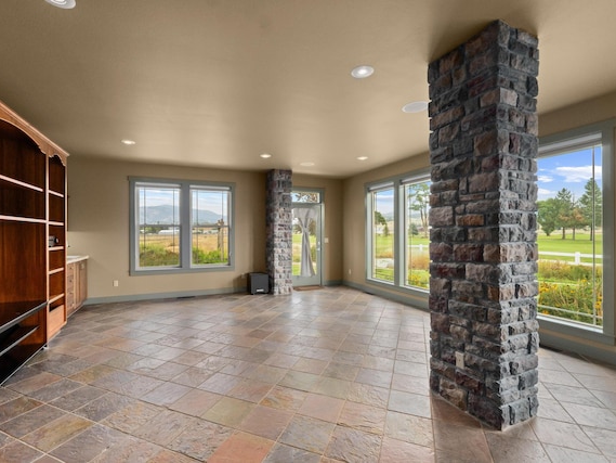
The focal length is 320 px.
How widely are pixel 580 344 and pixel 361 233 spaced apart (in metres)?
4.29

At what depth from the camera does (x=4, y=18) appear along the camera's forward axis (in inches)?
76.7

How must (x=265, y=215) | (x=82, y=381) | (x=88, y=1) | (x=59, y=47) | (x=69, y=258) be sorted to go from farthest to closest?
(x=265, y=215), (x=69, y=258), (x=82, y=381), (x=59, y=47), (x=88, y=1)

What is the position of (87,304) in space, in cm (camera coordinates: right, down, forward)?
(-395, 130, 555)

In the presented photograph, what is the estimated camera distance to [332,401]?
2468 mm

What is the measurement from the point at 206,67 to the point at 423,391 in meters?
3.19

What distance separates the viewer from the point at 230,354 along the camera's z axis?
339cm

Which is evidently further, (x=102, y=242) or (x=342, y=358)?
(x=102, y=242)

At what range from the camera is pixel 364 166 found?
6569 millimetres

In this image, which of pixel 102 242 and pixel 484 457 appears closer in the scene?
pixel 484 457

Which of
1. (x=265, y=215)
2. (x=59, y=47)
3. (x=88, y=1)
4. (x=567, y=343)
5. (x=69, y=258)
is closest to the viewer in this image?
(x=88, y=1)

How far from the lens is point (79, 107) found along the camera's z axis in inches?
132

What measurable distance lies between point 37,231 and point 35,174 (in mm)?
632

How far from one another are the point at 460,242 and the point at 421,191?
3.73m

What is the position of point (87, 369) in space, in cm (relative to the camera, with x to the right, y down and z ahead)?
(-211, 131, 296)

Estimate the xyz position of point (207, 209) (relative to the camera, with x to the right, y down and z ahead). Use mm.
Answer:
(-2137, -456, 6687)

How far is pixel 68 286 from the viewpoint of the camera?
464 centimetres

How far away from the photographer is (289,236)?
6.91m

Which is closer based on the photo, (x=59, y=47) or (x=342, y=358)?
(x=59, y=47)

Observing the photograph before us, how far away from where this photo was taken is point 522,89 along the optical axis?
2243 millimetres

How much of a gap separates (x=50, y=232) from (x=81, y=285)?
5.27 ft

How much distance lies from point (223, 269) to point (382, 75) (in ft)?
16.7

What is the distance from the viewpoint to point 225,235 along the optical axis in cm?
685
